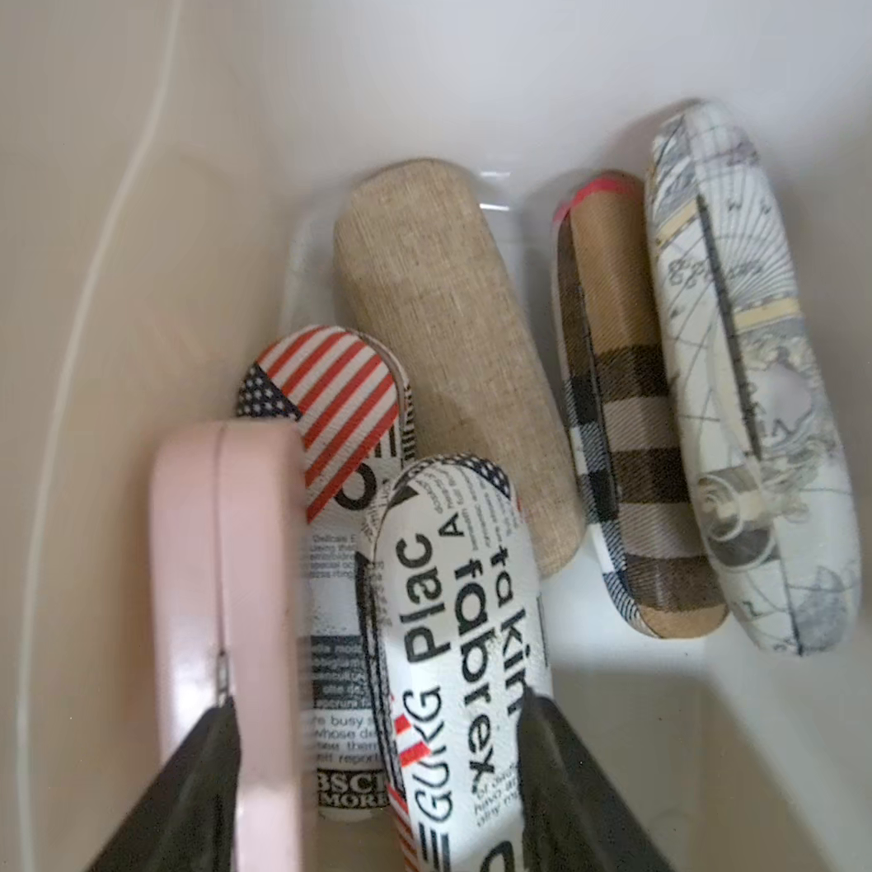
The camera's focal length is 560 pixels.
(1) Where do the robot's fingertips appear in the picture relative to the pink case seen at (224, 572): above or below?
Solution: Below
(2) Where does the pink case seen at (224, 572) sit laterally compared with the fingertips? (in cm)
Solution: Left by 3.0 cm
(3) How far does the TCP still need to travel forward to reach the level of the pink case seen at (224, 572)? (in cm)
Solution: 3.0 cm
